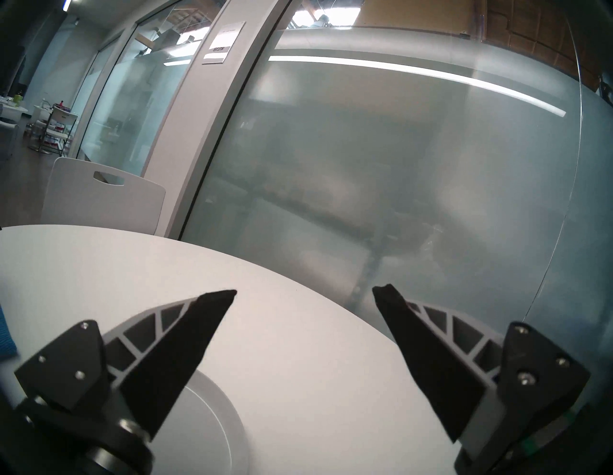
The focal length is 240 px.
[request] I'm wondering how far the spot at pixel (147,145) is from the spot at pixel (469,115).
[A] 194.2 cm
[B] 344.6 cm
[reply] [A] 194.2 cm
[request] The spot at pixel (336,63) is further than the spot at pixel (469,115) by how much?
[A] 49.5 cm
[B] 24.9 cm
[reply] [B] 24.9 cm
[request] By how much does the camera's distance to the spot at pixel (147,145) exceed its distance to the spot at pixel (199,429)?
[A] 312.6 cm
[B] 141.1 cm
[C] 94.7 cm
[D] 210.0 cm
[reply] [B] 141.1 cm
